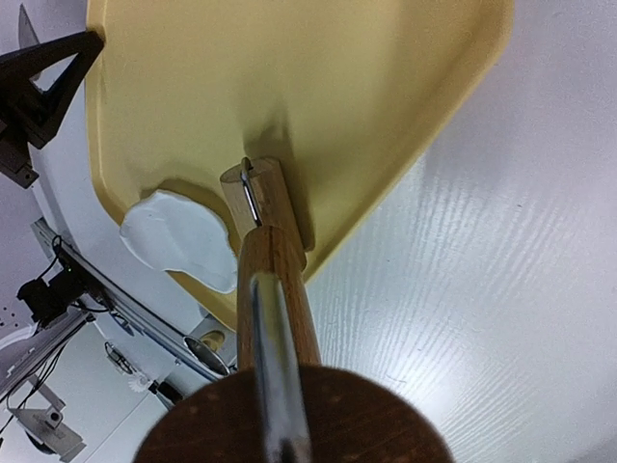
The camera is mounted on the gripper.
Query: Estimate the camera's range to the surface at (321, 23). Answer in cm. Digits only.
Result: 11.2
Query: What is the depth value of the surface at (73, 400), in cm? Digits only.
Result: 125.8
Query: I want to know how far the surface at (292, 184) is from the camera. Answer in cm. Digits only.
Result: 16.8
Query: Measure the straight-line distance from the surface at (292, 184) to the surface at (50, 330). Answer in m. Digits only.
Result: 0.880
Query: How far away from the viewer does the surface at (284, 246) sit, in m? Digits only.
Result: 0.128
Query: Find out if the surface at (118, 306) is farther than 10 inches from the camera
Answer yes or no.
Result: Yes.
